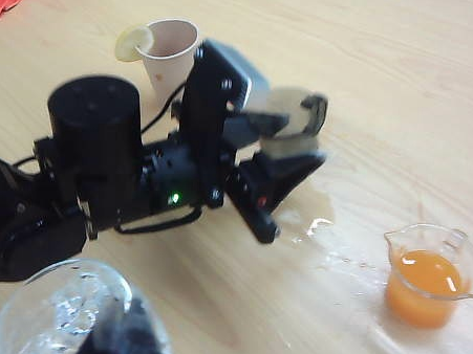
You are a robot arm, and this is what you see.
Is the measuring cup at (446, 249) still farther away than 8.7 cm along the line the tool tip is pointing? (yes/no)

yes

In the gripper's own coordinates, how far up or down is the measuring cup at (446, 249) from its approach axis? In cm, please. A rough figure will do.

down 19 cm

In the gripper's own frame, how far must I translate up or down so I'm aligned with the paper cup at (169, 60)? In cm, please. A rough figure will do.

down 13 cm

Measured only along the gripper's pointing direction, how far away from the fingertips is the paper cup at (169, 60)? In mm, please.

407 mm

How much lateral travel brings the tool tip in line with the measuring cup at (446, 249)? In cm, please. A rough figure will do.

right 21 cm

